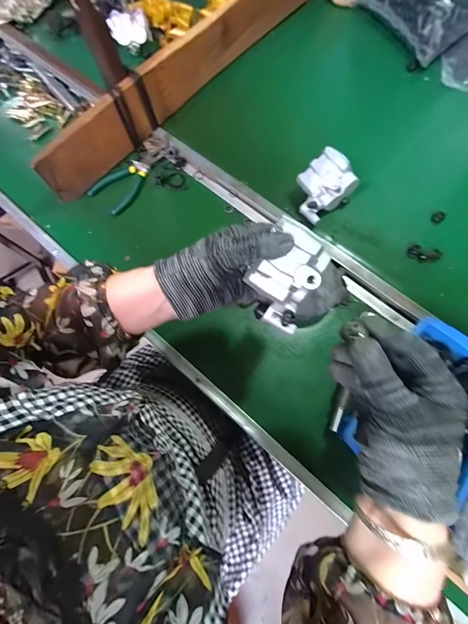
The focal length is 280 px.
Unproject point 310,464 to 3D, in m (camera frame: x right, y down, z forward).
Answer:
(0.103, 0.205, 0.370)

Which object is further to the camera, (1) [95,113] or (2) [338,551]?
(1) [95,113]

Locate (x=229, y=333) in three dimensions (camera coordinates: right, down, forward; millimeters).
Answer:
(-6, 33, 419)

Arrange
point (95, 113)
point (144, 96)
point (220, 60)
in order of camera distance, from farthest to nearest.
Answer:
point (220, 60) → point (144, 96) → point (95, 113)

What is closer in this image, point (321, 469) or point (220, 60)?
point (321, 469)

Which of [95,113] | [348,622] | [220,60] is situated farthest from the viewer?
[220,60]

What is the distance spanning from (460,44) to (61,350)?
2.982 feet

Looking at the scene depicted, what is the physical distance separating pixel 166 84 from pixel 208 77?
12.6cm

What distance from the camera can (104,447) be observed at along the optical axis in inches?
8.10

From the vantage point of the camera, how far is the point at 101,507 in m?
0.188

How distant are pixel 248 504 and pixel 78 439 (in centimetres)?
34.1

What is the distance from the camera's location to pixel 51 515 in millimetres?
176

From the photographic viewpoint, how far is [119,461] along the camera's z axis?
20.9 cm

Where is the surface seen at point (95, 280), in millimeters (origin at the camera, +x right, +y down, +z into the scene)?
(-132, -30, 262)

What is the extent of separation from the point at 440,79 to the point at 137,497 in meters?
0.850

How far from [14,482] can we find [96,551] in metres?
0.069

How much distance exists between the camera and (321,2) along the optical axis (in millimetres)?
626

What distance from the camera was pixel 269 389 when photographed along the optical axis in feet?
1.309

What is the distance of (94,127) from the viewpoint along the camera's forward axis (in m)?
0.428

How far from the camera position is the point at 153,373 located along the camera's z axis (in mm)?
485

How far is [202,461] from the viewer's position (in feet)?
1.183

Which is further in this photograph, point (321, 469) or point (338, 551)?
point (321, 469)

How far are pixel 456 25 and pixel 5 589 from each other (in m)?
0.953
